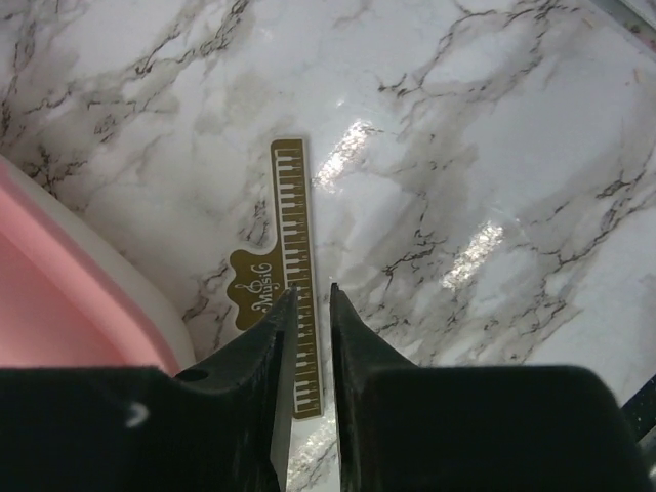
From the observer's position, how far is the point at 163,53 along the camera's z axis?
0.685 feet

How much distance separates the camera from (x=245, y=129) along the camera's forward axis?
20.9 cm

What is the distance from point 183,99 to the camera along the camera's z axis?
0.210 meters

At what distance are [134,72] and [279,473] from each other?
20.9 centimetres

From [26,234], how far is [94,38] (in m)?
0.129

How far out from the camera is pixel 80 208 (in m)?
0.222

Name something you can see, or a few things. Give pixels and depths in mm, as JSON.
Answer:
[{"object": "gold piano-key bookmark", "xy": [293, 206], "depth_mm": 202}]

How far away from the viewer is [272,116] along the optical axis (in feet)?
0.679

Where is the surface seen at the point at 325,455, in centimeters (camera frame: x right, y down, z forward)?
(-0.3, 11.6, 22.4)

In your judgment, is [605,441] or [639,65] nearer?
[605,441]

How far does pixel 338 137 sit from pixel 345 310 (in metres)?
0.111

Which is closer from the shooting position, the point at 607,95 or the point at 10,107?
the point at 607,95

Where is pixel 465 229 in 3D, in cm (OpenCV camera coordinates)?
(6.8, -1.0, 20.4)

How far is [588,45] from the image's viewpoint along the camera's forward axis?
0.623ft

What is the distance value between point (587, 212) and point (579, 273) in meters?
0.030

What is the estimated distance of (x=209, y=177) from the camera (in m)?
0.213

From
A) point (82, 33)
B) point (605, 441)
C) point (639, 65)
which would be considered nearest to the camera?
point (605, 441)

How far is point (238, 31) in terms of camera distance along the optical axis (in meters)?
0.204
